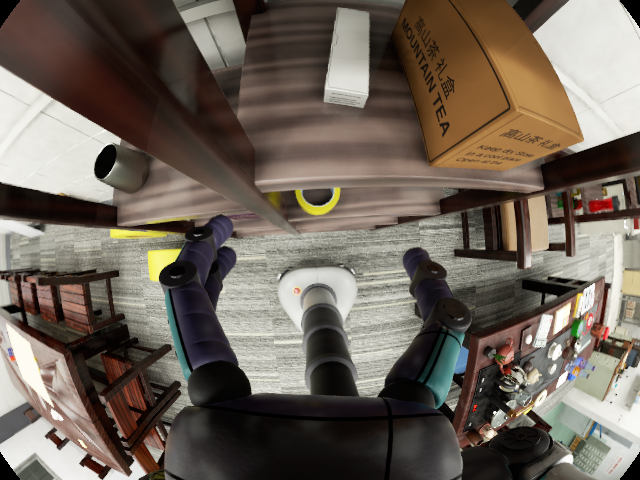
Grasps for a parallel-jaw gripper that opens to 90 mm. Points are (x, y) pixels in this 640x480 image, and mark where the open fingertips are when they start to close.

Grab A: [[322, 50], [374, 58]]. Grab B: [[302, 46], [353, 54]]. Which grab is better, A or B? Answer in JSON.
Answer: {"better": "A", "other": "finger_hits_object"}

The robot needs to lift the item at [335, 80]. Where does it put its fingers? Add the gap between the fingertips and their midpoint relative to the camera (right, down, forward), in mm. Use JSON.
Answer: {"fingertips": [[322, 50], [374, 58]], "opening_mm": 66, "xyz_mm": [36, -231, 220]}

